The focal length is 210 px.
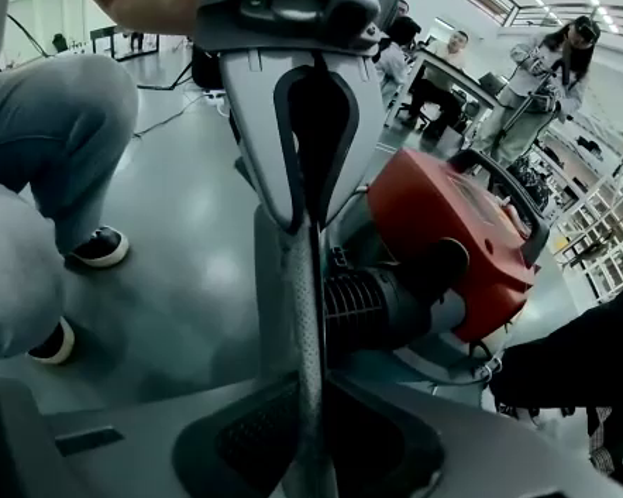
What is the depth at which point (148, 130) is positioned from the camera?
0.824m

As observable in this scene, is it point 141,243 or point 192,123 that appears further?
point 192,123

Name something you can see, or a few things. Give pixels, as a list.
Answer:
- black ribbed hose [358,308]

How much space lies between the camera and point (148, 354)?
1.183 ft

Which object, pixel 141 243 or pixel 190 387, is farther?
pixel 141 243

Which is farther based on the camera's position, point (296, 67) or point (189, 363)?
point (189, 363)

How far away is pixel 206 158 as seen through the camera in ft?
2.569

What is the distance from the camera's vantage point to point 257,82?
0.279 feet

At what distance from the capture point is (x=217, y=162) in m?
0.783

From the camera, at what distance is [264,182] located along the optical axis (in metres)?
0.098

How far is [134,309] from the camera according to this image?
40.5 centimetres

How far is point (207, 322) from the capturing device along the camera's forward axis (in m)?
0.443

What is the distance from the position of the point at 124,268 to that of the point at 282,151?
0.595 m

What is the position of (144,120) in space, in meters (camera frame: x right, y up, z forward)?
(-0.869, 0.684, 0.868)

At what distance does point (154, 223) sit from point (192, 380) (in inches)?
17.79

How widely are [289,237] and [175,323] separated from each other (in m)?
0.460

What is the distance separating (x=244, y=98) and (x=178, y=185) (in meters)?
0.738

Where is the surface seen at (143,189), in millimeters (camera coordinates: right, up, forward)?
(-571, 209, 611)
